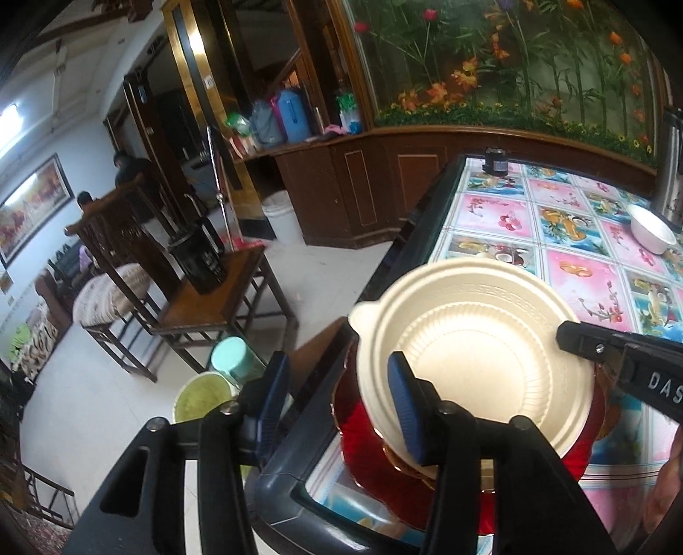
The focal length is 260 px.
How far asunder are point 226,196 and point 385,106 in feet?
4.506

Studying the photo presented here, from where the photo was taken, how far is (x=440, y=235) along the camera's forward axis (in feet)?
1.152

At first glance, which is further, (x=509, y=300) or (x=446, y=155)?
(x=446, y=155)

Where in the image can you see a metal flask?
(670, 170)

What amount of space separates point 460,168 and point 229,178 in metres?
1.858

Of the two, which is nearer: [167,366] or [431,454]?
[431,454]

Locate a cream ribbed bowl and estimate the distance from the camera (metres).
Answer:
[478,354], 0.144 metres

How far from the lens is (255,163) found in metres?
1.720

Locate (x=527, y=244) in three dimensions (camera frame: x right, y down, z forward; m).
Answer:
(0.261, -0.062, 0.291)

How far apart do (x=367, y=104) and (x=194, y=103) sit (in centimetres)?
143.1

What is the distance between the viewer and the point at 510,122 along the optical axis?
0.877 meters

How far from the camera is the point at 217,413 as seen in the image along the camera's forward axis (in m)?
0.069

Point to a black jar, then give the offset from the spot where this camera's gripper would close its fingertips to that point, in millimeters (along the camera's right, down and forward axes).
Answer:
(495, 161), offset (343, -315, 321)

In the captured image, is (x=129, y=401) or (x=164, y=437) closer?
(x=164, y=437)

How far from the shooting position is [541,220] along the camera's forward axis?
321 mm

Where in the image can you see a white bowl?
(651, 232)

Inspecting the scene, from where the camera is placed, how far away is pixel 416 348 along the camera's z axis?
0.497 feet

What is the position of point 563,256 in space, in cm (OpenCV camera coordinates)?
(30.2, -4.5, 25.6)

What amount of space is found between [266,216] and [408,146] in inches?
44.11

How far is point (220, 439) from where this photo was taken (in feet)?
0.191

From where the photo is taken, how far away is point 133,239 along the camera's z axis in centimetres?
76.2

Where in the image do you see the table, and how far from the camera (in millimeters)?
(503, 213), 355 millimeters
